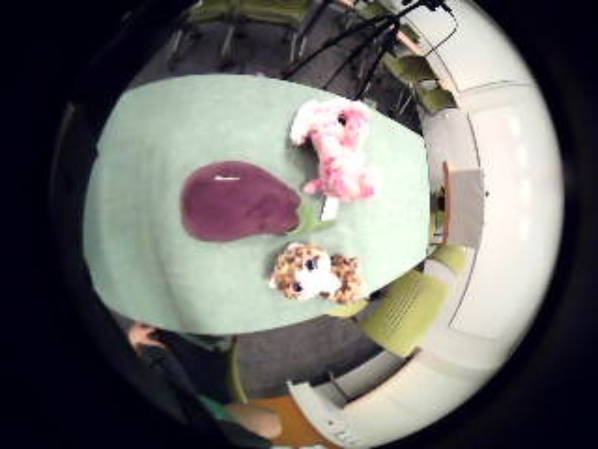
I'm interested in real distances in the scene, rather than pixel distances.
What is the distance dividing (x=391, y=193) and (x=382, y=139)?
142mm

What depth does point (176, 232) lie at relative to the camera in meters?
0.152

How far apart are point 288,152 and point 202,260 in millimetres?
205

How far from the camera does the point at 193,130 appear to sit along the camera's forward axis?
0.479 feet

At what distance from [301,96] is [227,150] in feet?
0.533

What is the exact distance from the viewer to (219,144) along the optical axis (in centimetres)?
16.5

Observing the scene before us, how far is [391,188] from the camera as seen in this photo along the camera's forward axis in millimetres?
321

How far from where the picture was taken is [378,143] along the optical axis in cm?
29.8

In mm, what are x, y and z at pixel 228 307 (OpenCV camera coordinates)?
(-121, 149, 185)

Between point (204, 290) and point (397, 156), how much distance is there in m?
0.519

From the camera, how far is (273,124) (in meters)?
0.191

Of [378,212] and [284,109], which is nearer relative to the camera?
[284,109]

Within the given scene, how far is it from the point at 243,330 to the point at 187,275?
0.453 ft

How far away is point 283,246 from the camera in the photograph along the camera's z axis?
8.45 inches

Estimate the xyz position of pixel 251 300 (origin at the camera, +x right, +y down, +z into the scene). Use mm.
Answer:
(-84, 136, 198)

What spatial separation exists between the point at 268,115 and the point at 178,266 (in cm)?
26.6

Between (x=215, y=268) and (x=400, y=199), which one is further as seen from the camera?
(x=400, y=199)

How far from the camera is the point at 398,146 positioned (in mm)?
326

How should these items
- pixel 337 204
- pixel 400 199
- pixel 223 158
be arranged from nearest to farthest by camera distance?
pixel 223 158
pixel 337 204
pixel 400 199

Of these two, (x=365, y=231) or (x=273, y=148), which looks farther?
(x=365, y=231)

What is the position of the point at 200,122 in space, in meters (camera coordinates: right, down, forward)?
(-0.149, -0.135, 0.149)

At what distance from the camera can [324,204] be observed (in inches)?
9.10

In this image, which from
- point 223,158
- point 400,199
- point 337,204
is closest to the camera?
point 223,158
